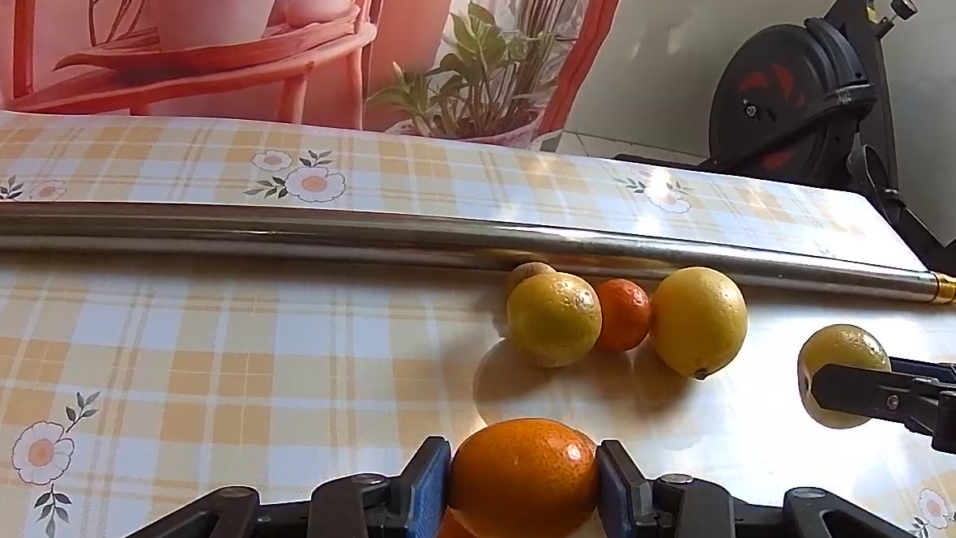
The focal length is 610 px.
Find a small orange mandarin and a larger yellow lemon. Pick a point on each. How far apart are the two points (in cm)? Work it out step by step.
Small orange mandarin: at (625, 313), depth ≈ 30.6 cm
Larger yellow lemon: at (699, 322), depth ≈ 30.0 cm
Gap in the image plane ≈ 3.8 cm
Depth gap = 30.6 − 30.0 = 0.6 cm
Straight-line distance = √(gap in the image plane² + depth gap²) = √(3.8² + 0.6²) = 3.8 cm
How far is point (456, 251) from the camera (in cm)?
32.1
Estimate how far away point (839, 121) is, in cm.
104.8
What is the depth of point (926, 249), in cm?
87.5
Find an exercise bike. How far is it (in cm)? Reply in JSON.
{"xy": [839, 85], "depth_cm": 103.6}
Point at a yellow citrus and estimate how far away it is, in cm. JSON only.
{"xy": [553, 320], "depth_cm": 28.0}
